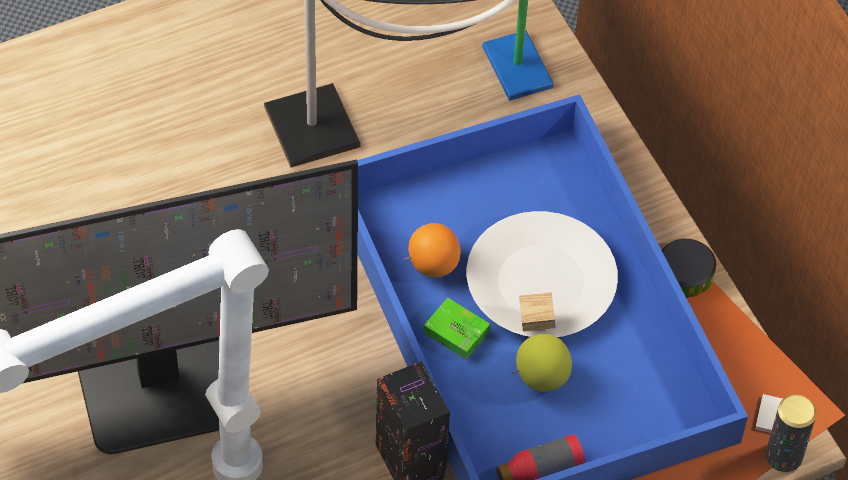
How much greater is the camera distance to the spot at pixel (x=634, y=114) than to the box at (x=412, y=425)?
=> Close to 1.17 m.
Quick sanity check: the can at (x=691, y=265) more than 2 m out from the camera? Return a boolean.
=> True
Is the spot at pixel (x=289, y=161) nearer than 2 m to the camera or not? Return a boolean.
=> False
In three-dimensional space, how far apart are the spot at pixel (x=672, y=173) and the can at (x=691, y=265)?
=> Around 0.78 m, point to point.
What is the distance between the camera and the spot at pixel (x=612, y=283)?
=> It's about 3.74 m away.
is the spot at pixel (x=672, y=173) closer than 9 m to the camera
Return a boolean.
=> True
